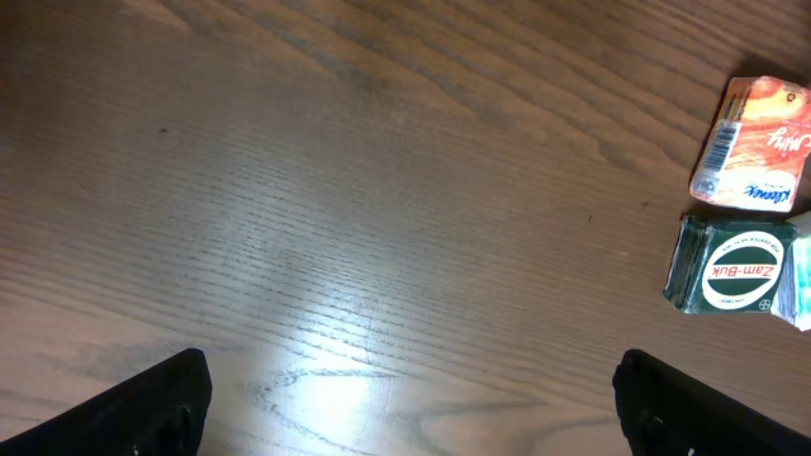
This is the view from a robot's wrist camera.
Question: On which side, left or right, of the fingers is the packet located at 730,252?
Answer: Horizontally, the packet located at 730,252 is offset from the gripper to the right.

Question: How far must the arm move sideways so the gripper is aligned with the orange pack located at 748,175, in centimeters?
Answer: Compared with the fingertips, the orange pack located at 748,175 sits off to the side by 20.0 cm right.

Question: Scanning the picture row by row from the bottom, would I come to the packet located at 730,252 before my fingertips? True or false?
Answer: False.

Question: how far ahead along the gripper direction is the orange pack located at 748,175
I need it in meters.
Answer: Only counting the approach direction, the orange pack located at 748,175 is forward of the fingertip plane by 0.159 m.

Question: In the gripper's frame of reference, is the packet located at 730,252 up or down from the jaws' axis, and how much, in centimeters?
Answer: The TCP, moving up or down in gripper coordinates to center on the packet located at 730,252, needs to go 5.5 cm down.

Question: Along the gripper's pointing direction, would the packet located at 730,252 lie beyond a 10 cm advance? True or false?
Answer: True

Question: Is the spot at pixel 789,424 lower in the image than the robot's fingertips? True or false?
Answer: True.

